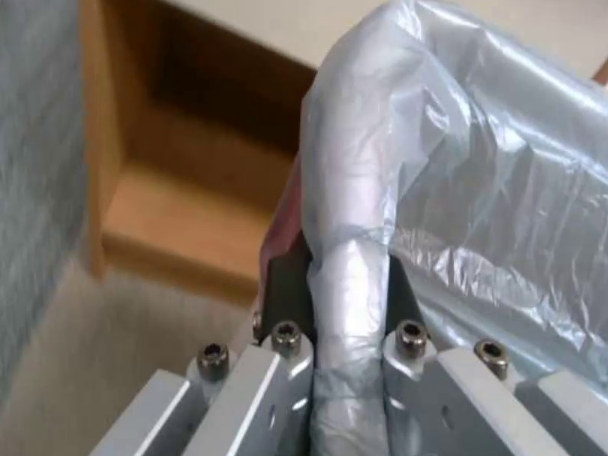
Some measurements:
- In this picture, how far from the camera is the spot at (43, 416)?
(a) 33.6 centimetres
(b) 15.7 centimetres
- (a) 33.6 centimetres
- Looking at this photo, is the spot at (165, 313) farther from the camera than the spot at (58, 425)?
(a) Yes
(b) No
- (a) Yes
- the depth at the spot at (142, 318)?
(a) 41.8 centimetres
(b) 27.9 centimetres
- (a) 41.8 centimetres
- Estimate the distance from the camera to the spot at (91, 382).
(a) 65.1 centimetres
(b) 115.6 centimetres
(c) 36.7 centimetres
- (c) 36.7 centimetres
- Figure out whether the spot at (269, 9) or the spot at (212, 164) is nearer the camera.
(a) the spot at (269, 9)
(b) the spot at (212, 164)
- (a) the spot at (269, 9)
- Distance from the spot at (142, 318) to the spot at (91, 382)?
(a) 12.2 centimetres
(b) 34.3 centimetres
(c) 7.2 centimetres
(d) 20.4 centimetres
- (c) 7.2 centimetres
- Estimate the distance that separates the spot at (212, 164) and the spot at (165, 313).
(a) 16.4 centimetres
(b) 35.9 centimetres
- (a) 16.4 centimetres
